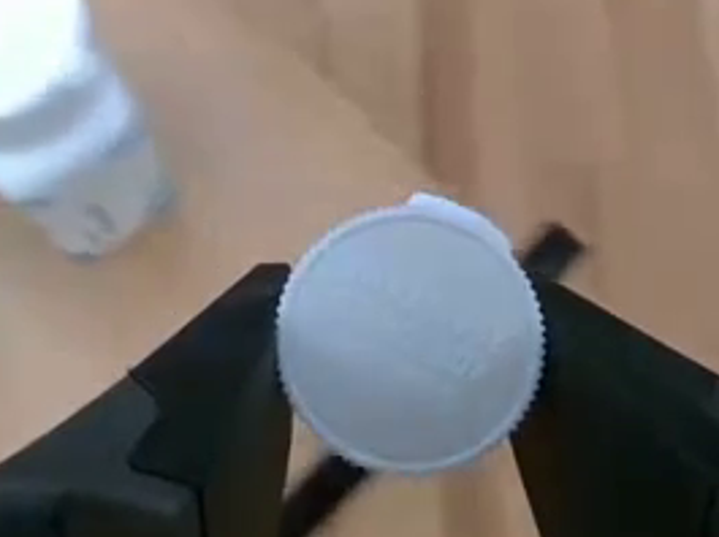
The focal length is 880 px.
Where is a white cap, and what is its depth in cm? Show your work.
Position in the image: (411, 343)
Endpoints: (365, 214), (453, 465)
Size in the image = sqrt((453 - 365)^2 + (465 - 214)^2) = 266 px
Actual size: about 2.7 cm
Distance = focal length * actual size / size in the image = 880 * 2.7 / 266 = 8.9 cm
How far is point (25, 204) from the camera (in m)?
0.198
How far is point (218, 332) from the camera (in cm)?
8.5
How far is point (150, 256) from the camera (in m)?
0.246
